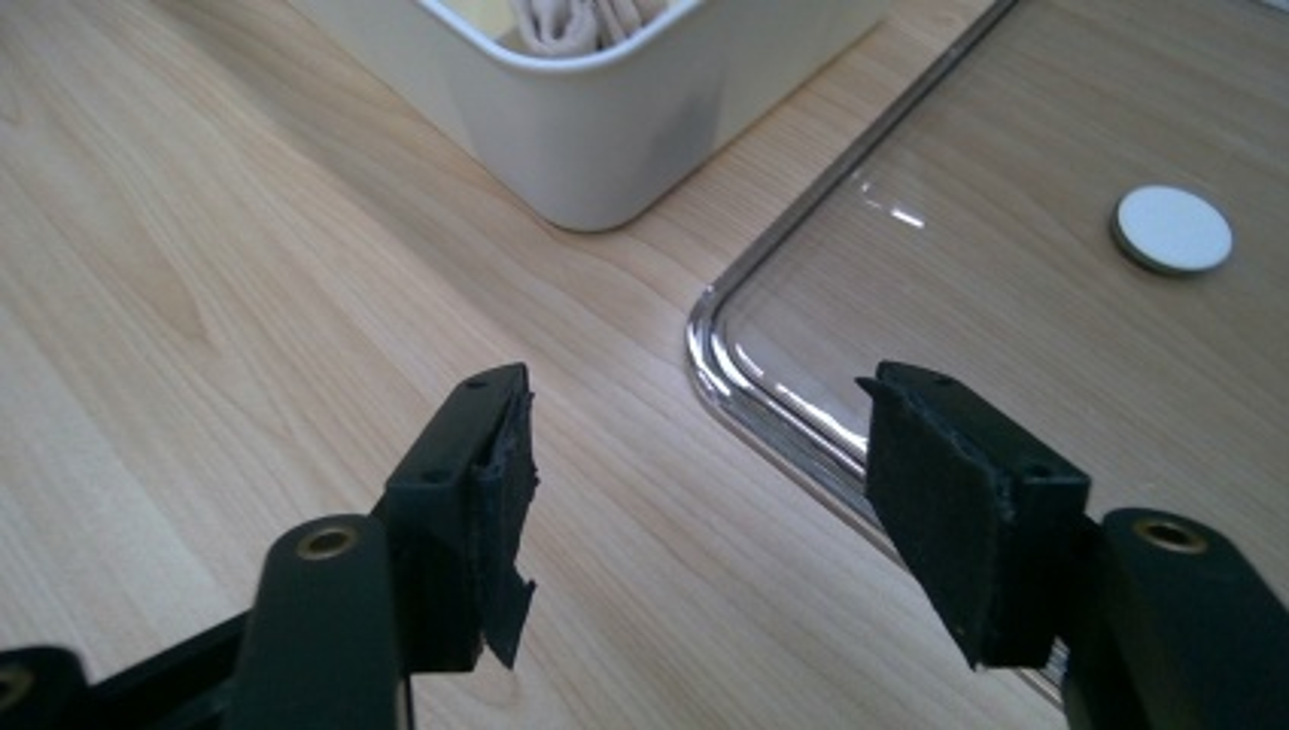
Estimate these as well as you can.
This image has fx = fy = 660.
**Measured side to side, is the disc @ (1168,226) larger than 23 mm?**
yes

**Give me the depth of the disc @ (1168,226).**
22.1 cm

